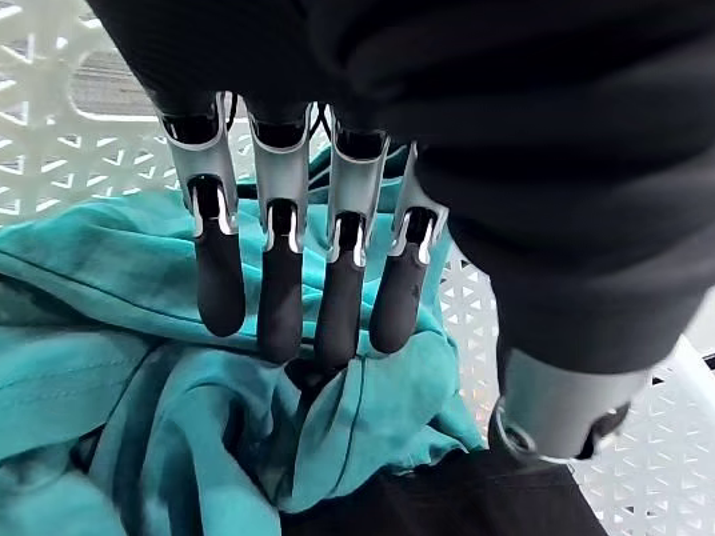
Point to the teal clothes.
[88, 382]
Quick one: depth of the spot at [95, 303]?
about 14.8 cm
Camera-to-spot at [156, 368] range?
about 15.1 cm
